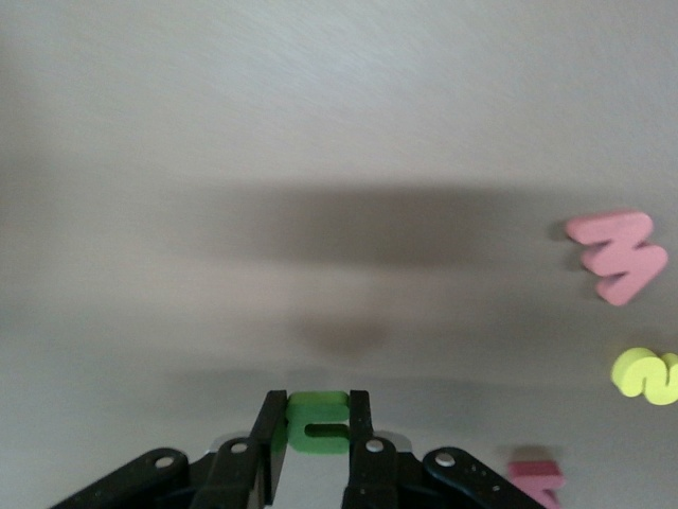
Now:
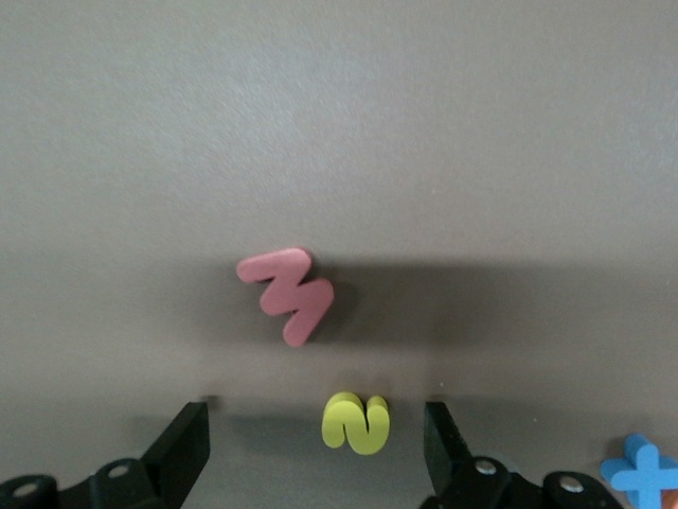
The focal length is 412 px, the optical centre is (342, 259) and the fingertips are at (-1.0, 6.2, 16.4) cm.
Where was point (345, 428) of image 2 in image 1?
[645, 381]
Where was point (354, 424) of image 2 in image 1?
[655, 378]
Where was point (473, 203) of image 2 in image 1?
out of view
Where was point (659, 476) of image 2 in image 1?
out of view
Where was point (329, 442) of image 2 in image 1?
[627, 392]
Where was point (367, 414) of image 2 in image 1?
[670, 369]
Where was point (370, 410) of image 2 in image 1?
[674, 367]
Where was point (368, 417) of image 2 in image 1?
[670, 372]
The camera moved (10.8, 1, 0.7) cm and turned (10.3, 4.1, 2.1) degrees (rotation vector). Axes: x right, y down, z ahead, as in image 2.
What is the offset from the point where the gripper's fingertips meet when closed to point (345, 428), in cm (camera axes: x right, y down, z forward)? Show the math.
Same point in image 1: (645, 381)
Lens distortion: small
Without the rotation = (645, 381) rotated by (-10.3, -4.1, -2.1) degrees = (626, 447)
Parallax in x = 626 - 345 = 281 px
Pixels from centre = 626 - 342 = 284 px
Depth = (focal length * move right - pixels from centre * move ahead) / parallax = (412 * 10.8 - 284 * 0.7) / 281 = (4449.6 - 198.8) / 281 = 4250.8 / 281 = 15.1 cm
Right of the camera = (x - centre x) * depth / focal length = (345 - 342) * 15.1 / 412 = 0.1 cm
Down from the camera = (y - centre y) * depth / focal length = (428 - 259) * 15.1 / 412 = 6.2 cm
From the fingertips = (right, down, depth) - fingertips = (0.1, 6.2, 15.1) - (-1.0, 6.2, 16.4) = (1.1, 0.0, -1.3) cm
Between the fingers? yes
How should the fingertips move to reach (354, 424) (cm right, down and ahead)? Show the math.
Same point in image 1: (655, 378)
Lens distortion: small
Without the rotation = (655, 378) rotated by (-10.3, -4.1, -2.1) degrees = (635, 443)
Parallax in x = 635 - 354 = 281 px
Pixels from centre = 635 - 342 = 293 px
Depth = (focal length * move right - pixels from centre * move ahead) / parallax = (412 * 10.8 - 293 * 0.7) / 281 = (4449.6 - 205.1) / 281 = 4244.5 / 281 = 15.1 cm
Right of the camera = (x - centre x) * depth / focal length = (354 - 342) * 15.1 / 412 = 0.4 cm
Down from the camera = (y - centre y) * depth / focal length = (424 - 259) * 15.1 / 412 = 6.0 cm
From the fingertips = (right, down, depth) - fingertips = (0.4, 6.0, 15.1) - (-1.0, 6.2, 16.4) = (1.4, -0.2, -1.3) cm
Between the fingers? yes
